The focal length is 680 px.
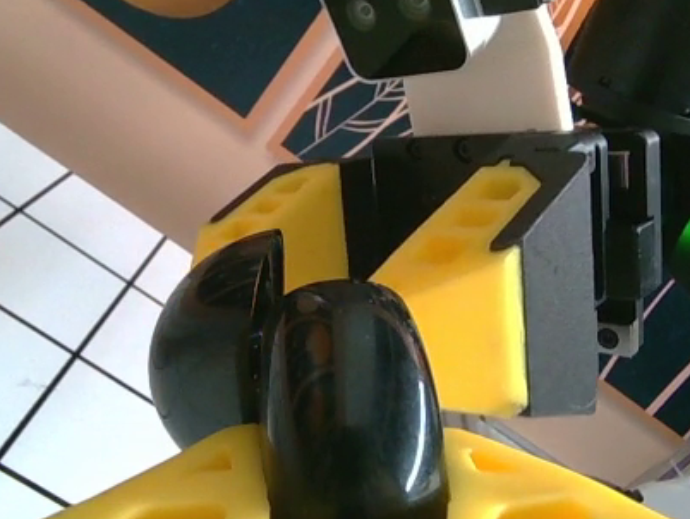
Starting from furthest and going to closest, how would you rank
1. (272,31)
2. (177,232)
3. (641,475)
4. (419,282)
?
(641,475), (177,232), (272,31), (419,282)

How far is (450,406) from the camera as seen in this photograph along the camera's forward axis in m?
0.130

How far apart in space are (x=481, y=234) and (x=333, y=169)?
69mm

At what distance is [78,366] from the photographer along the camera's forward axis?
1.442 ft

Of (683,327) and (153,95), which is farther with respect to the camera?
(683,327)

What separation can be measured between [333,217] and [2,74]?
577 mm

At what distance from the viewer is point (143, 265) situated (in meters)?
0.564

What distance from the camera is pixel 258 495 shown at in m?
0.074

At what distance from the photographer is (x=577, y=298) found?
0.472 feet

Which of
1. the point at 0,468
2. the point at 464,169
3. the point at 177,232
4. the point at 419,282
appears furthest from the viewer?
the point at 177,232

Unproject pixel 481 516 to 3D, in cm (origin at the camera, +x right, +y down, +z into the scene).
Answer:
(1.4, 2.6, 6.9)

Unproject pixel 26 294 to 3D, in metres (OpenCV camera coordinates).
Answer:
(-0.214, 0.023, 0.456)

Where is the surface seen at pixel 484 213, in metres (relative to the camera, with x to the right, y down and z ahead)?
(0.029, -0.010, 0.141)

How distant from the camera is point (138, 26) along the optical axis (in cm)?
61.8

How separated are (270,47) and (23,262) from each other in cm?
29.0

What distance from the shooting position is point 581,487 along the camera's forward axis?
0.074 m

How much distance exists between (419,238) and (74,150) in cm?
60.4

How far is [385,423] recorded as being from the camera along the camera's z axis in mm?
70

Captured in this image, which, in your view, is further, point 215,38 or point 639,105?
point 215,38

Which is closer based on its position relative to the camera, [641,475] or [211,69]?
[211,69]

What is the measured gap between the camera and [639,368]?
0.733 meters

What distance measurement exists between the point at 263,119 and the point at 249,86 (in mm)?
33

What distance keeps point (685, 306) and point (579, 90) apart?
54.6 cm
